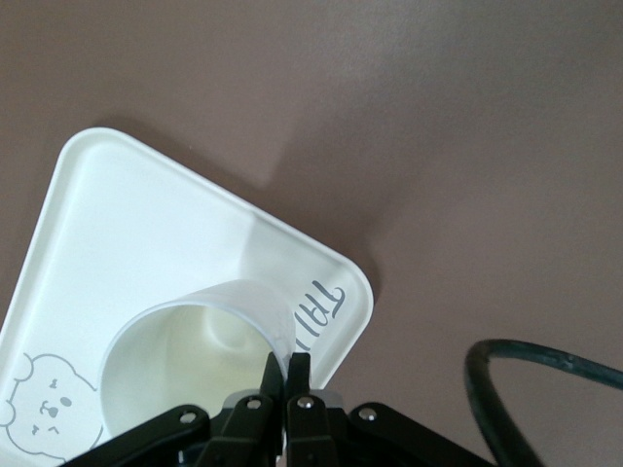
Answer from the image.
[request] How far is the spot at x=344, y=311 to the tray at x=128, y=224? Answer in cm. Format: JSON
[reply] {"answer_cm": 15.7}
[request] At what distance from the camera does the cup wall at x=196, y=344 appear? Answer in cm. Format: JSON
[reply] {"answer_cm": 20.1}
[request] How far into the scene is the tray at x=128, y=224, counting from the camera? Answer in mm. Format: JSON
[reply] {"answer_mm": 253}
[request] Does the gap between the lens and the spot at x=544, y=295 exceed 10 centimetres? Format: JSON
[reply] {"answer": true}
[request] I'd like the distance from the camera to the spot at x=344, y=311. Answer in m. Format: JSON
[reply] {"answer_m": 0.250}
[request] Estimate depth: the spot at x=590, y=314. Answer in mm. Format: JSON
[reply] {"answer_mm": 238}
